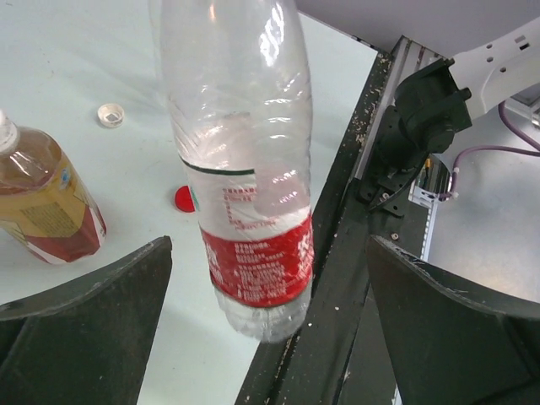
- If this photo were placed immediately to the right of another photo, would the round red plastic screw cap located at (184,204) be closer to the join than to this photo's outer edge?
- Yes
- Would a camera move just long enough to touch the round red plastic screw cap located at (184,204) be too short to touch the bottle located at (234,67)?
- No
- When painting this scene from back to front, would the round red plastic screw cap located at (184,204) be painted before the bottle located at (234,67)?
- Yes
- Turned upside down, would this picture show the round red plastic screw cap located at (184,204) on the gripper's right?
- Yes
